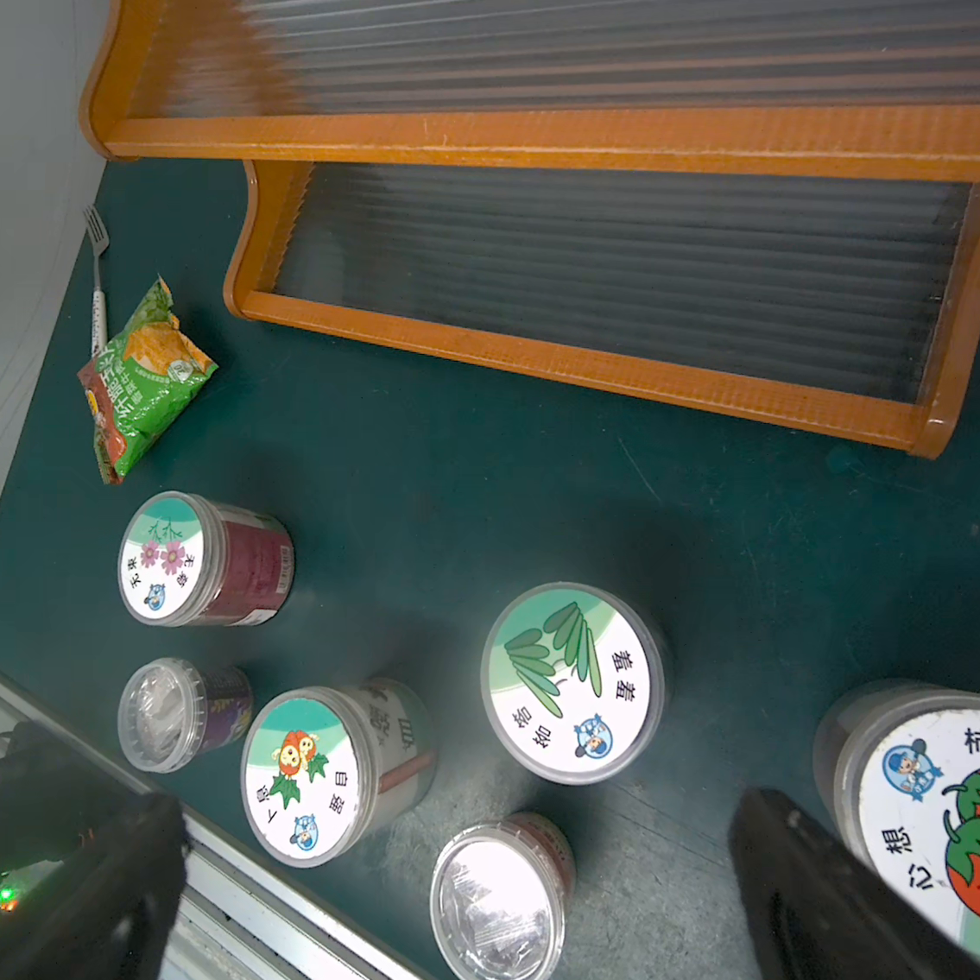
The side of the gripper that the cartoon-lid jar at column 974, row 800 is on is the right.
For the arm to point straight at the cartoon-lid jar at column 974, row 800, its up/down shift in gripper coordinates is 9.3 cm down.
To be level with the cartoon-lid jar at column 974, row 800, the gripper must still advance 7.8 cm.
